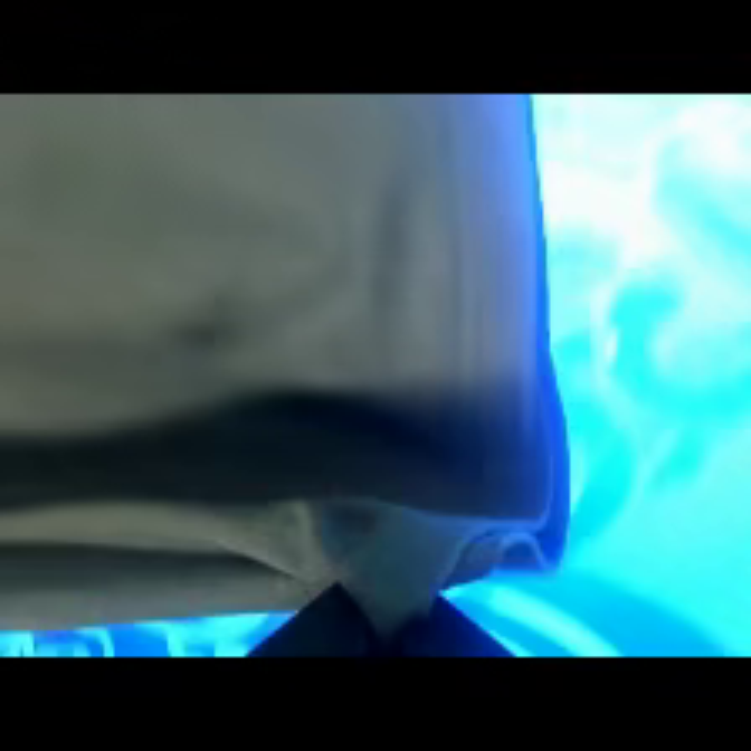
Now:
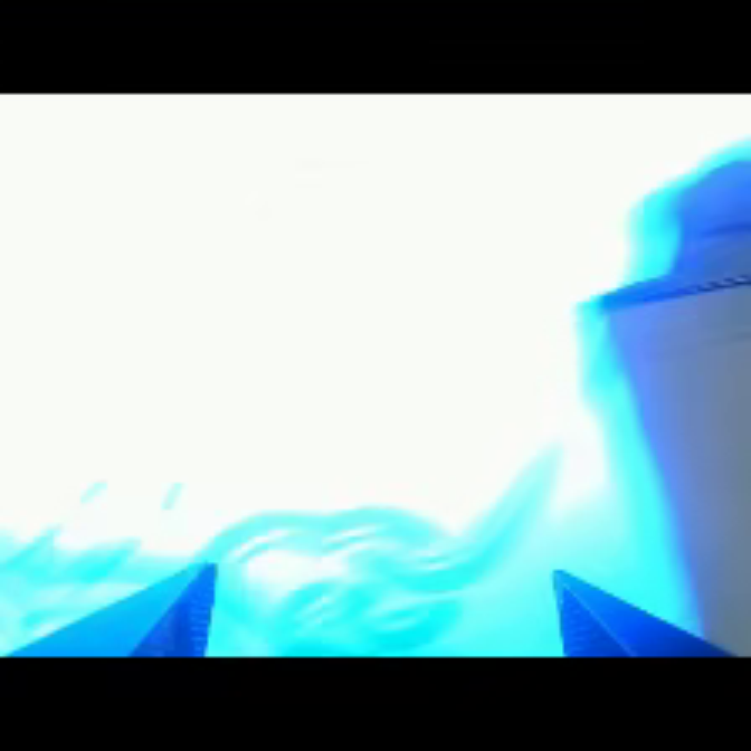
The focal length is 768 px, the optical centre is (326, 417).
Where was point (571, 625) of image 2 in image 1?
on the gripper
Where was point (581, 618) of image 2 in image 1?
on the gripper
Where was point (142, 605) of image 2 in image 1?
on the gripper
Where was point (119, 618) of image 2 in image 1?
on the gripper
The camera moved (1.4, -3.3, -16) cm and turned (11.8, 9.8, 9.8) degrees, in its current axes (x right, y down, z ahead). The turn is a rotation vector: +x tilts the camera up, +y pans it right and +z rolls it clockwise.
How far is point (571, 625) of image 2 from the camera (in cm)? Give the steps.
Match in image 1: it moves with the camera, so can't triangulate
Estimated depth ≈ 14.9 cm
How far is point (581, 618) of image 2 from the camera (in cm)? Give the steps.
Match in image 1: it moves with the camera, so can't triangulate
Estimated depth ≈ 14.3 cm
